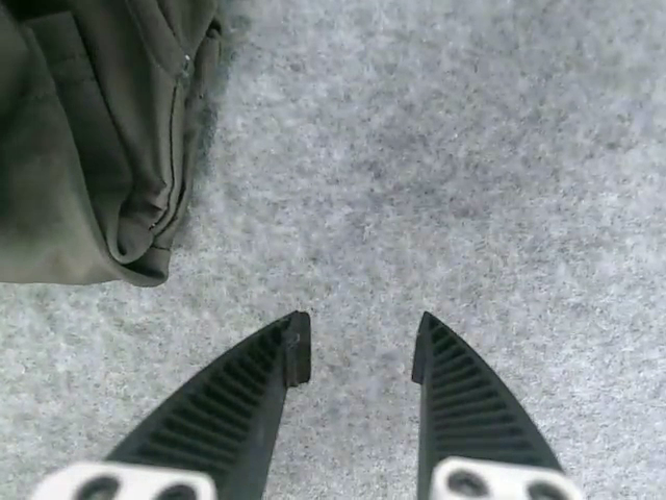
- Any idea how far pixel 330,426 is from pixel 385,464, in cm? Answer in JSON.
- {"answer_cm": 3.0}
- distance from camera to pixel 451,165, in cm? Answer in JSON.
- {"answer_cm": 16.4}
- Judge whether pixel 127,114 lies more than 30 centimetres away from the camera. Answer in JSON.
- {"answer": false}
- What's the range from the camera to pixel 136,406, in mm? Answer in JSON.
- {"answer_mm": 185}
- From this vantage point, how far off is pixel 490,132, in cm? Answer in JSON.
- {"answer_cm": 16.1}
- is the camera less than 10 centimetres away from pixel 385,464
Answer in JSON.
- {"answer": false}
